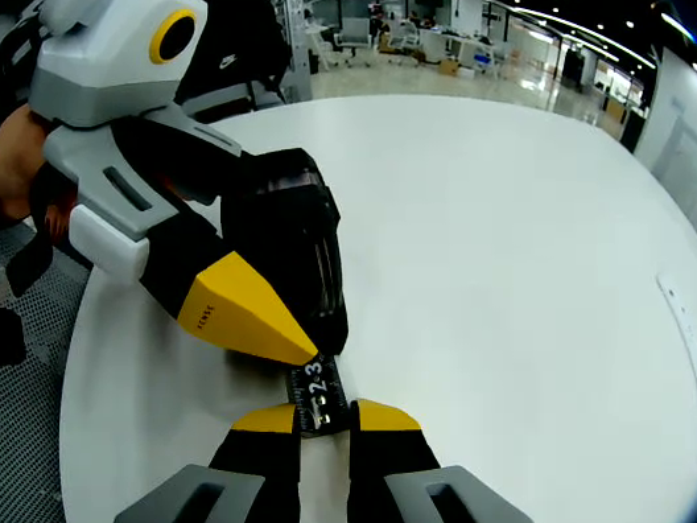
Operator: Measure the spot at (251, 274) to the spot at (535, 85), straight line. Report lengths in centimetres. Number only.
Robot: 530.5
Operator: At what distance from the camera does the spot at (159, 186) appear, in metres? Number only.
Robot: 0.092
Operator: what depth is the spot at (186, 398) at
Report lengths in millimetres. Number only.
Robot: 122
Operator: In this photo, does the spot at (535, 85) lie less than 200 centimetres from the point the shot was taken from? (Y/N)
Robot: N
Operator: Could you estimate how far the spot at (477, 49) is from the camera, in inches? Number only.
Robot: 118.0
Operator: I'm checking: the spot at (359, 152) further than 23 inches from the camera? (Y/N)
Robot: N
